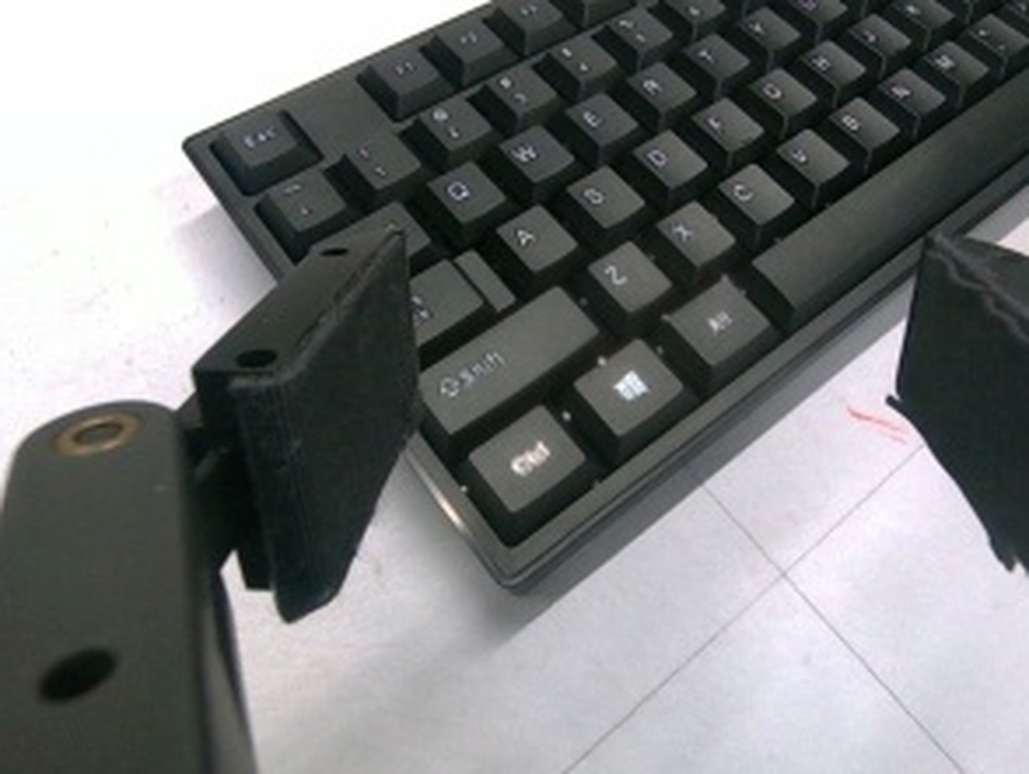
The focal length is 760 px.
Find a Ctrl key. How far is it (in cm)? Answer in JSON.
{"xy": [530, 471], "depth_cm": 13.5}
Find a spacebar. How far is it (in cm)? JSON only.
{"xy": [880, 218], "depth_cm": 17.2}
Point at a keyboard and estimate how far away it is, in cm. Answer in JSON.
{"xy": [666, 152], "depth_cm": 17.5}
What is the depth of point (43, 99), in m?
0.200
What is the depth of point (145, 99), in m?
0.202
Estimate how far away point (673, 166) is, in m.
0.172
